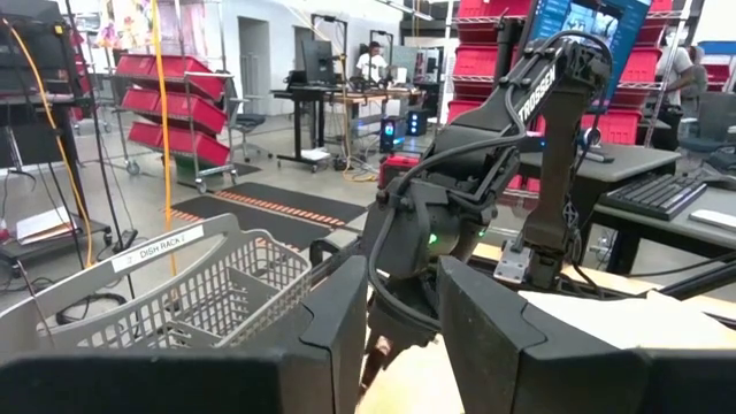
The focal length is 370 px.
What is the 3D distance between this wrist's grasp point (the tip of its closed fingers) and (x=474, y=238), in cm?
24.8

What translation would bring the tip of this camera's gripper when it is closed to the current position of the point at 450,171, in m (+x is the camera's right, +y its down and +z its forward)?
(0.063, -0.055, 0.234)

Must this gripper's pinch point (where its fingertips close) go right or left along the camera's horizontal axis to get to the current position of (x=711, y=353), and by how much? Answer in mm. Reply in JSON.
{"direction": "right", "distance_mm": 22}

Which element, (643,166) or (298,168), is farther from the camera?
(298,168)

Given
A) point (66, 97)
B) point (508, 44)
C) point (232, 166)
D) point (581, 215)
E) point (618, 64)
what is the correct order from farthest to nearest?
point (232, 166)
point (66, 97)
point (618, 64)
point (508, 44)
point (581, 215)

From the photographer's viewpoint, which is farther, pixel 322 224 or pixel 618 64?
pixel 322 224

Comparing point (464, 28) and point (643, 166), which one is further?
point (464, 28)

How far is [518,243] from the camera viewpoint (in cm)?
79.3

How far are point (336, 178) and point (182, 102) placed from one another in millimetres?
1738

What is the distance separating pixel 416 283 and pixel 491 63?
248.3 centimetres

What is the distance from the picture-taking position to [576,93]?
1.595 feet

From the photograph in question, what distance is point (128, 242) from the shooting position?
256.2 cm

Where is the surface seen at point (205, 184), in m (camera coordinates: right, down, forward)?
(-1.695, -0.268, 3.799)

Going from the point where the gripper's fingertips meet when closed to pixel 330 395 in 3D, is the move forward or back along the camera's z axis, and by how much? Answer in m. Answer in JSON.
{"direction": "back", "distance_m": 0.049}

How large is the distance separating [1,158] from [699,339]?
3325 millimetres

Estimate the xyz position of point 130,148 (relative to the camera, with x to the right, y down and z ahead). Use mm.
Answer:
(-2763, -710, 4241)

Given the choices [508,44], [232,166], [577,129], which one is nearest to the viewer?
[577,129]

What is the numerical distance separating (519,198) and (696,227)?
5.809 ft

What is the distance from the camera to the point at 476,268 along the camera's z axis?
0.745m

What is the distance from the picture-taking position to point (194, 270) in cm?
41.0

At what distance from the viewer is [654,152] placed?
1.312 metres

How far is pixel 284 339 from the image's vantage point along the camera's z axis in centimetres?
6.1

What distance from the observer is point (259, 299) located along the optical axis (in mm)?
462

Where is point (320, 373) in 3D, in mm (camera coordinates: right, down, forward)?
(-7, 24, 54)

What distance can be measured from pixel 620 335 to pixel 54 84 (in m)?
2.819

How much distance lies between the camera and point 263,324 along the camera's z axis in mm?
400

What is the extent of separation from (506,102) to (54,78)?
104.96 inches
